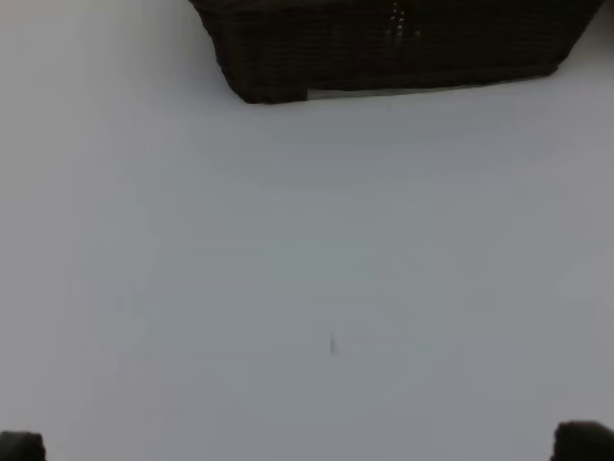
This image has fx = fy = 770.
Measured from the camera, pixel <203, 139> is 50.5 centimeters away.
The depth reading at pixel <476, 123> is 52.5 centimeters.
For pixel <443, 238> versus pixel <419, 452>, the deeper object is pixel <443, 238>.
